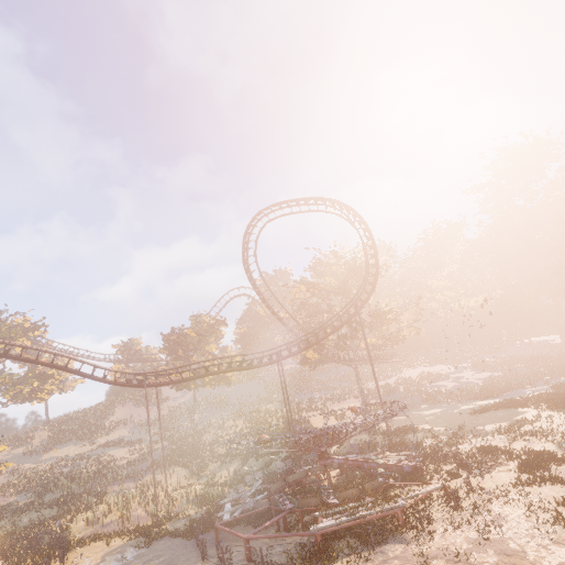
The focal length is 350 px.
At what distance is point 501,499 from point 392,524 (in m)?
4.38

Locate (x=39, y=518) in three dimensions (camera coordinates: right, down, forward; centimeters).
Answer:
(-1873, 1841, 2772)

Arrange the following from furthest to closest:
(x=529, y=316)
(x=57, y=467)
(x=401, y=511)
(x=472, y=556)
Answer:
(x=529, y=316), (x=57, y=467), (x=401, y=511), (x=472, y=556)

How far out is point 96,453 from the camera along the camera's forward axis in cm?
4589

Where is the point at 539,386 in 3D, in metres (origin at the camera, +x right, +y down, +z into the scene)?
(29.16, 11.86, 37.00)

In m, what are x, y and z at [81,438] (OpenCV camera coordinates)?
(-29.24, 23.14, 52.87)

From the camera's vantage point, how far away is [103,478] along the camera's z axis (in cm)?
3200

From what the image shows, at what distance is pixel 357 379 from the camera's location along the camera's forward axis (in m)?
40.6

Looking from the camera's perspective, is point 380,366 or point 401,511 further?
point 380,366

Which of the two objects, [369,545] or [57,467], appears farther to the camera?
[57,467]

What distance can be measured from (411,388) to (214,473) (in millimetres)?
31441

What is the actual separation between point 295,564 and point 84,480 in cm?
3089

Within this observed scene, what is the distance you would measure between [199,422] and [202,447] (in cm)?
1267

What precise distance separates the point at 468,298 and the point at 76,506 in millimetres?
71078

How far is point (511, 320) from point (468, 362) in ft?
45.2

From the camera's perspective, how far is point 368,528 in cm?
1135

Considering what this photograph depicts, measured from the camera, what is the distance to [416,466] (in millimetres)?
17809

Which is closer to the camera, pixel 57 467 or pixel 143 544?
pixel 143 544

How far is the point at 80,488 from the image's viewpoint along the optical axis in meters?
33.0

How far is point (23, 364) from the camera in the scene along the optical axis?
58069mm

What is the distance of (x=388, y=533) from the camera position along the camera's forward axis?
12.2 meters

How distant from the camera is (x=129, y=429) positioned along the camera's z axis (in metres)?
54.5

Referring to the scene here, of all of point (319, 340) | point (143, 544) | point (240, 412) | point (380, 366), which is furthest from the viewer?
point (380, 366)
